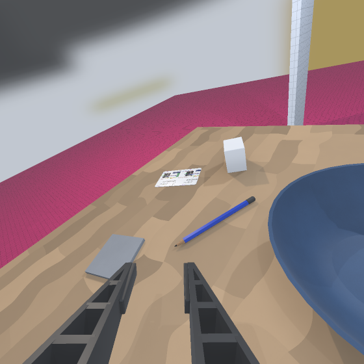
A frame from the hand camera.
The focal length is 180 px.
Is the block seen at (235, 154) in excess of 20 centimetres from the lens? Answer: Yes.
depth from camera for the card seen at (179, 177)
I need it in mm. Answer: 352 millimetres.
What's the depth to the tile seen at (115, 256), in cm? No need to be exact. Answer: 23 centimetres.
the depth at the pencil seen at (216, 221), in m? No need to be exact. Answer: 0.23 metres.
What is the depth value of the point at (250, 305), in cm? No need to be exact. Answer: 15 centimetres.
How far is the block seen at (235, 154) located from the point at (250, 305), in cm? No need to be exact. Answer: 21 centimetres.
